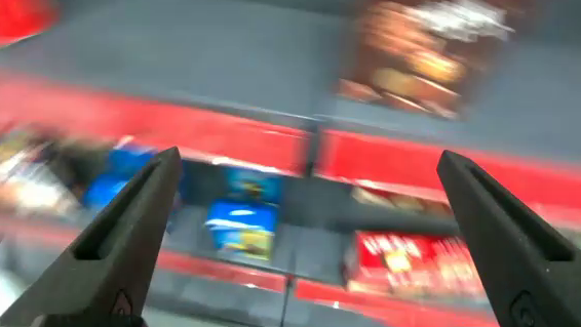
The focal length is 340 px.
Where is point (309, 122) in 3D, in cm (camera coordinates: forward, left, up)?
(25.4, -1.4, 3.1)

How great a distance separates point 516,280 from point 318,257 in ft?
1.82

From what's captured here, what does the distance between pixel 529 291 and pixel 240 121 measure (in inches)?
8.29

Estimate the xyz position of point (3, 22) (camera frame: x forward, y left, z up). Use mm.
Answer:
(272, 234, 116)

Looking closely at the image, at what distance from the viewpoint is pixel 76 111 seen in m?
0.27

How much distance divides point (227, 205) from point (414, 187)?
1.082 feet

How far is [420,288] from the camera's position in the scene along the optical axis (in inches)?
21.51

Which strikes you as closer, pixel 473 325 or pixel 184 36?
pixel 184 36

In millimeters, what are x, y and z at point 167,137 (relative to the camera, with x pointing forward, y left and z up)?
(272, 99, 21)

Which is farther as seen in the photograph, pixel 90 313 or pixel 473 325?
pixel 473 325

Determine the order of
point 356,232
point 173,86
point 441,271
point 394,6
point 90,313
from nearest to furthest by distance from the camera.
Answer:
1. point 90,313
2. point 394,6
3. point 173,86
4. point 441,271
5. point 356,232

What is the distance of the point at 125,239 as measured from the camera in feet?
0.26

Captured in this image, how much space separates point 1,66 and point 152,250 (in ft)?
0.92

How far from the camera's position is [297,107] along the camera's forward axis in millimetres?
261

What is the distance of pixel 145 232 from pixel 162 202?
0.050 feet

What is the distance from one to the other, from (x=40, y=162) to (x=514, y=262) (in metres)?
0.61

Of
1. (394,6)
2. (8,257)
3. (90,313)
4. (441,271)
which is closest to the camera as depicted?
(90,313)

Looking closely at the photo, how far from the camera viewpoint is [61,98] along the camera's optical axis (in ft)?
0.87

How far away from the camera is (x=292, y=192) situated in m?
0.69

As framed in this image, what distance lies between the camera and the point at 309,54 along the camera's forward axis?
29.9 centimetres

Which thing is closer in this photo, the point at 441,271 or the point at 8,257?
the point at 441,271

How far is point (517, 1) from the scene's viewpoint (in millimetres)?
185

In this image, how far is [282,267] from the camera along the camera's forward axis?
0.60 metres
